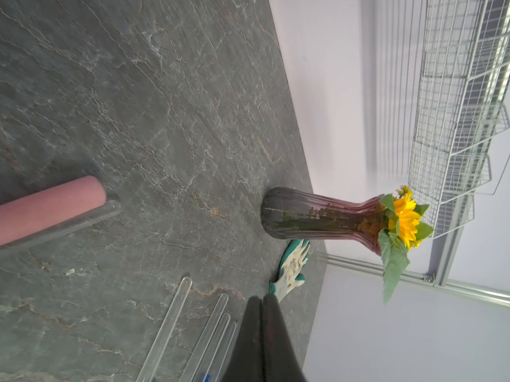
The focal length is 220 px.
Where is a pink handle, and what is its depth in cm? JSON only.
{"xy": [28, 215], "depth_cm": 14.0}
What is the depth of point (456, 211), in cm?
56.3
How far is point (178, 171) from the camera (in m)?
0.266
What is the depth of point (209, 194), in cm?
31.3
